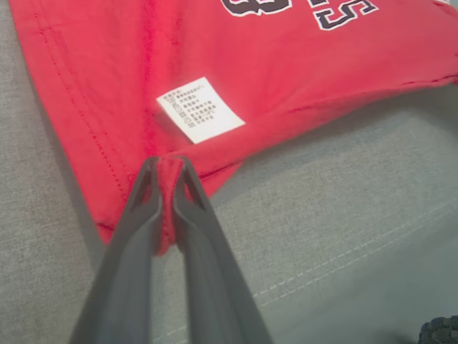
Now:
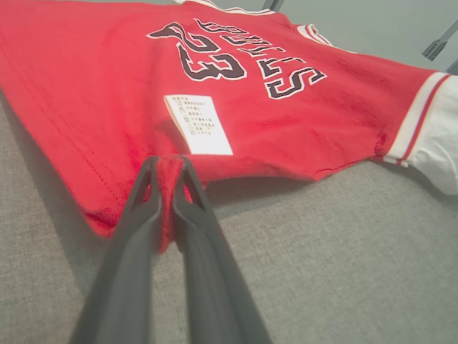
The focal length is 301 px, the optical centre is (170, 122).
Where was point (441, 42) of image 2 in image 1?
out of view
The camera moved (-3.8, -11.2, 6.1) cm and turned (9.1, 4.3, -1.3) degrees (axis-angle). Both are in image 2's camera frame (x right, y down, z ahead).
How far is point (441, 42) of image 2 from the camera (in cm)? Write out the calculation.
Match in image 1: out of view, so can't triangulate
Depth ~ 117.3 cm
